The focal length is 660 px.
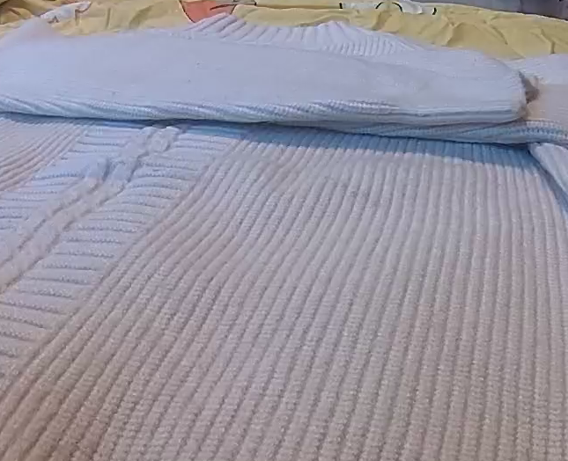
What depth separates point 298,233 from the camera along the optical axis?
0.779ft

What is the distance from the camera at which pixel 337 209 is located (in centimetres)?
25.4

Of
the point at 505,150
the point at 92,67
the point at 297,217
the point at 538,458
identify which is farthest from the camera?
the point at 92,67

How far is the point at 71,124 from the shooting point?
1.160 ft

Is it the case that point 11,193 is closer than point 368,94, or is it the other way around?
point 11,193

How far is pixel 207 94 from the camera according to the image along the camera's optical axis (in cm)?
34.7

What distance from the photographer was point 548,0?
1792 millimetres

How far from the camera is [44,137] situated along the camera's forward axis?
13.22 inches

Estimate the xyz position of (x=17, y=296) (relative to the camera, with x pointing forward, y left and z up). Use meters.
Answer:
(0.206, 0.089, -0.020)

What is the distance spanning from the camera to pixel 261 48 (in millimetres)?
429

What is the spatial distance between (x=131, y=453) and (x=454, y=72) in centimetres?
32.1

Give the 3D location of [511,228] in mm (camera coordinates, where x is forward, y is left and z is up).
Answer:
(243, -87, 2)

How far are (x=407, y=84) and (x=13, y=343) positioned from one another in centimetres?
25.9

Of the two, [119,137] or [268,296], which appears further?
[119,137]

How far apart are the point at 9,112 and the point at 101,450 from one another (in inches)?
11.30

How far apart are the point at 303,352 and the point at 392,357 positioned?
0.98 inches

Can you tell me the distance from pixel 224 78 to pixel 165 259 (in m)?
0.176

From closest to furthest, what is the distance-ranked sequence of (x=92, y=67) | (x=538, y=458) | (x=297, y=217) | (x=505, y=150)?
(x=538, y=458), (x=297, y=217), (x=505, y=150), (x=92, y=67)

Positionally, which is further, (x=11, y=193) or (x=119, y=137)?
(x=119, y=137)

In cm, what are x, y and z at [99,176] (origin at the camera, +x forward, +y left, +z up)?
(29.0, 8.4, 2.6)

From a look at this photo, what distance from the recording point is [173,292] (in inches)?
8.12

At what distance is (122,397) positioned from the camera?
165 mm

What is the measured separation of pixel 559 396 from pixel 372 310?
62 mm
